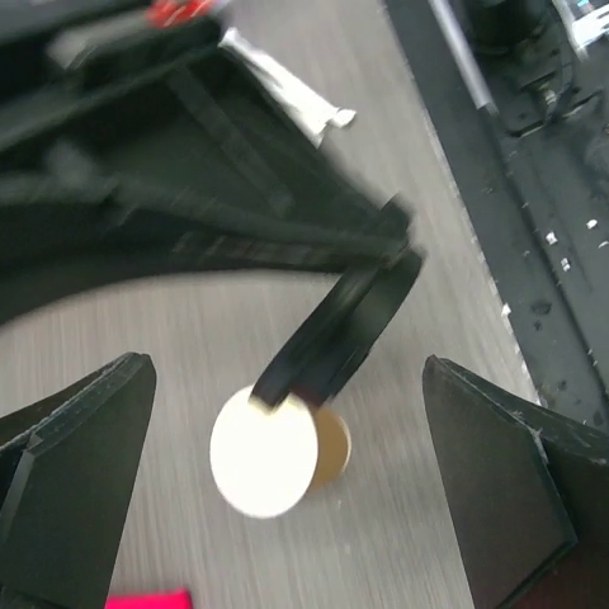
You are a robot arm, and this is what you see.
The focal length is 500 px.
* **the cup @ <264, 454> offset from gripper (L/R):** 20 millimeters left
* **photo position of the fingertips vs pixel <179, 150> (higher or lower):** lower
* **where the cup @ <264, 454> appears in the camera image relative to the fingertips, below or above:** below
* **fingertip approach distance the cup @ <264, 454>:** 61 millimeters
